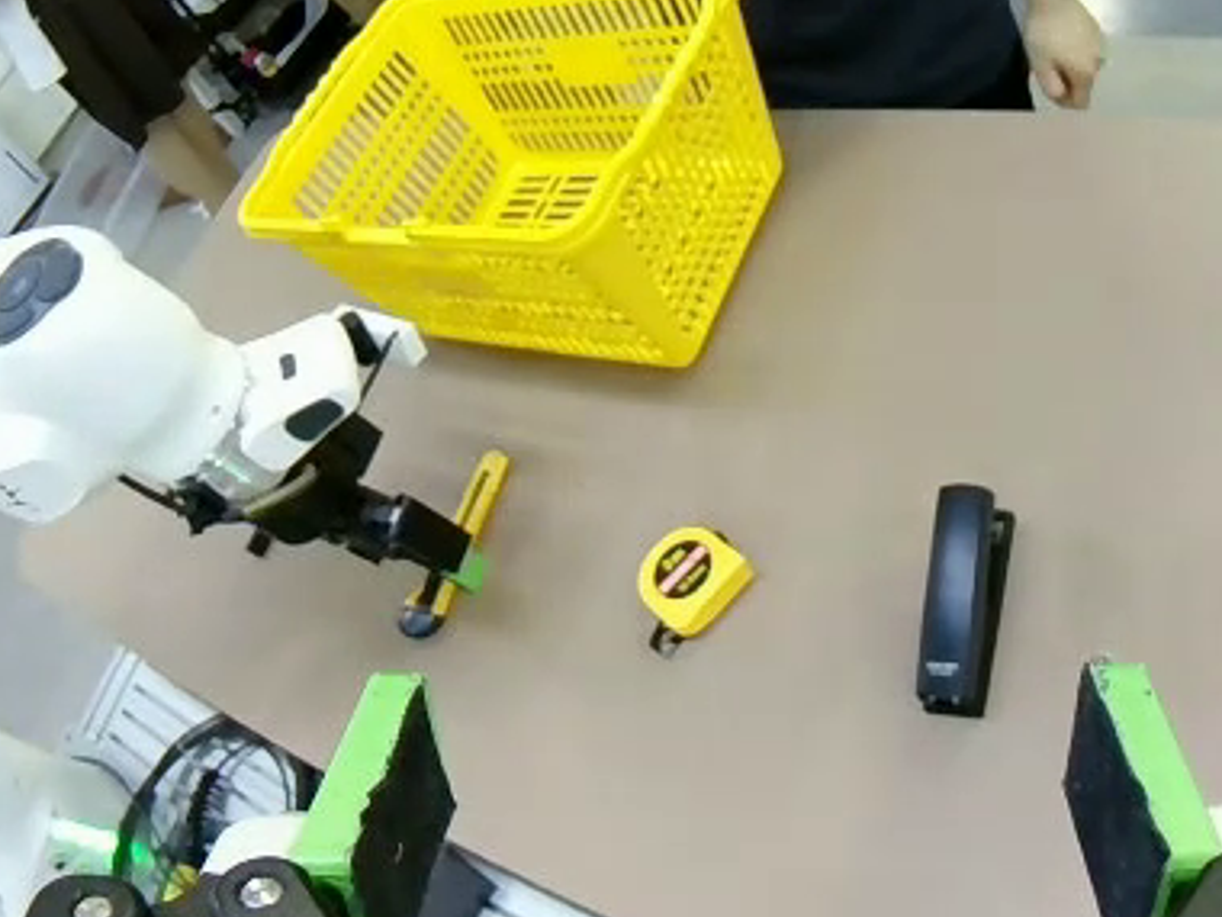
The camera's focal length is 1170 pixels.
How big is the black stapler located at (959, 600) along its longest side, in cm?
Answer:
About 12.0 cm
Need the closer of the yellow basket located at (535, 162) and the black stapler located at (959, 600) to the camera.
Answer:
The black stapler
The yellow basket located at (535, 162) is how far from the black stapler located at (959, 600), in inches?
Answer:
About 23.2 in
